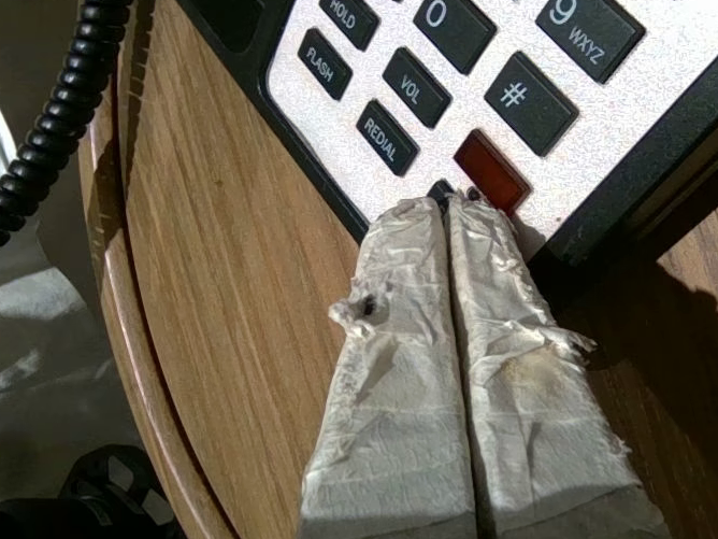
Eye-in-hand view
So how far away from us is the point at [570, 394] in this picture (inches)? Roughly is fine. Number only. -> 3
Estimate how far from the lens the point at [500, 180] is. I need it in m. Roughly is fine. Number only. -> 0.12
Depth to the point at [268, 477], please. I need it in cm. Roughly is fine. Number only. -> 23
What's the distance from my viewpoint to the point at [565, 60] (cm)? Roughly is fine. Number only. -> 10
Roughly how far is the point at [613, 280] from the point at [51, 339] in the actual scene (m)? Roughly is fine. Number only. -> 0.46
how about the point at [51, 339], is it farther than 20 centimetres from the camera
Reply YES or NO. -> YES.
